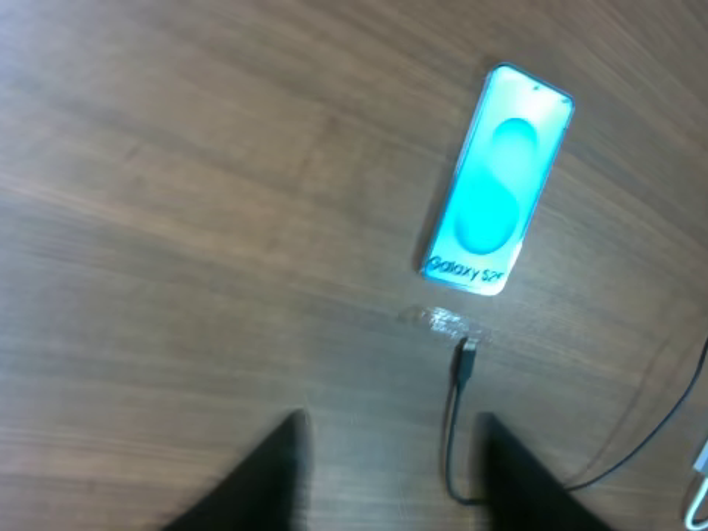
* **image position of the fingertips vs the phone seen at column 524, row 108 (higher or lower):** lower
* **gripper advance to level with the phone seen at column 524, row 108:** 0.25 metres
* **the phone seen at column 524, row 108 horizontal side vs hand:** right
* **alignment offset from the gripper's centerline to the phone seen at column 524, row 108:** right 0.08 metres; up 0.03 metres
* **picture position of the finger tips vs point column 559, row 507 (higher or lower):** higher
